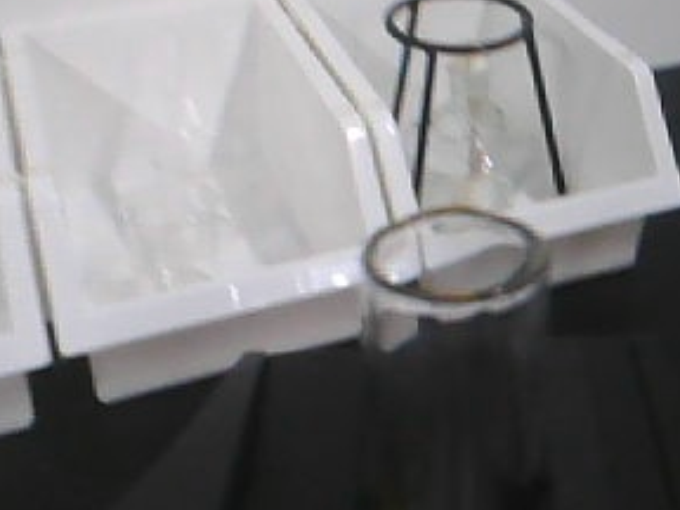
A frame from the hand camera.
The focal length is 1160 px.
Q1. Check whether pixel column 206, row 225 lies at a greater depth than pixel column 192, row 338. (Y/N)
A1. Y

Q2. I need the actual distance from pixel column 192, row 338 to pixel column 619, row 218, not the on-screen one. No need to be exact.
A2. 218 mm

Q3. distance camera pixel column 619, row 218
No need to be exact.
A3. 583 mm

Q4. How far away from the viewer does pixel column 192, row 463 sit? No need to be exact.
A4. 95 mm

